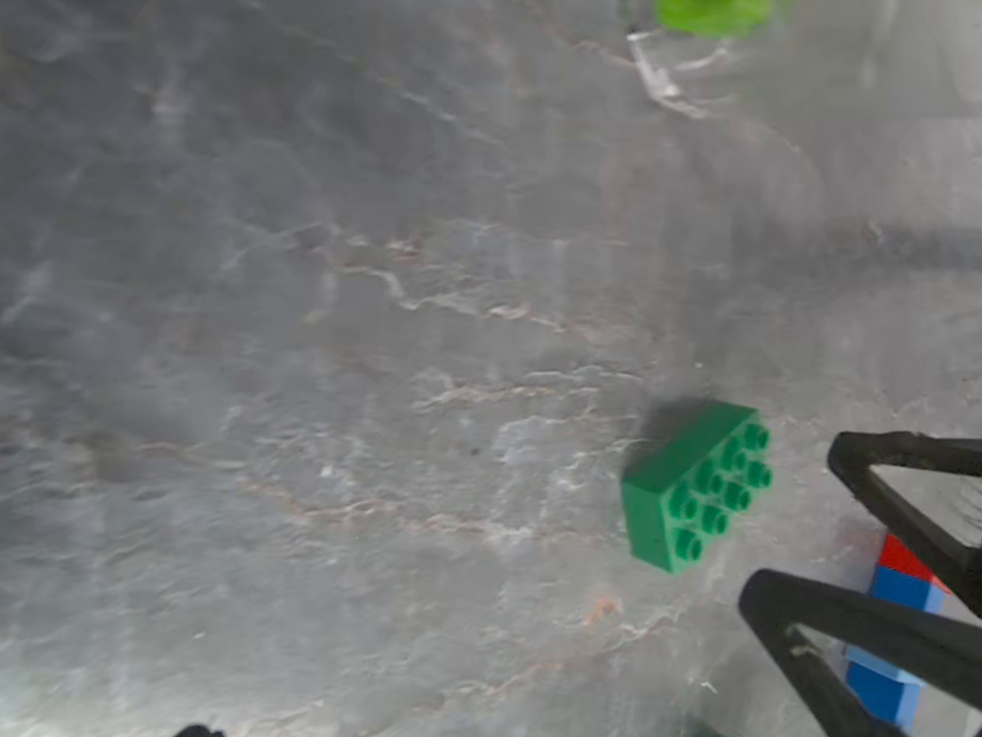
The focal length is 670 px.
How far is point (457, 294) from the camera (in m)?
0.179
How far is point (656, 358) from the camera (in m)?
0.240
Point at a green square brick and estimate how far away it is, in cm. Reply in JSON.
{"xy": [700, 480], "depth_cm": 23.7}
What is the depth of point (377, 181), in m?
0.159
